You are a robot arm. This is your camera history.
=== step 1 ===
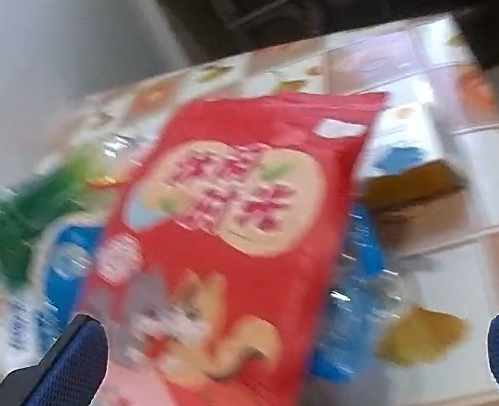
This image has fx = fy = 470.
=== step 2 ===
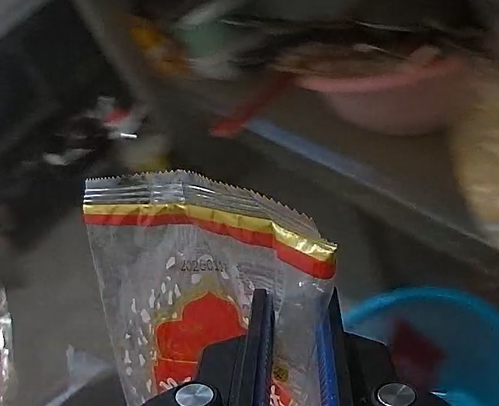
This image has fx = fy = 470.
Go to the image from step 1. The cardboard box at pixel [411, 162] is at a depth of 0.276 m.
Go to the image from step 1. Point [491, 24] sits 1.014 m from the camera.
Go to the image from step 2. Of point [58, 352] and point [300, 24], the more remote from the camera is point [58, 352].
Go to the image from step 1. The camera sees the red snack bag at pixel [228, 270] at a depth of 0.193 m.
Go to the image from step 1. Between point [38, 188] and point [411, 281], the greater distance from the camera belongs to point [38, 188].
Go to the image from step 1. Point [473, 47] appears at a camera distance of 1.078 m.
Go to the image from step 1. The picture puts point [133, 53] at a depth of 1.098 m.
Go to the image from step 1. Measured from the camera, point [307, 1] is 1.473 m away.
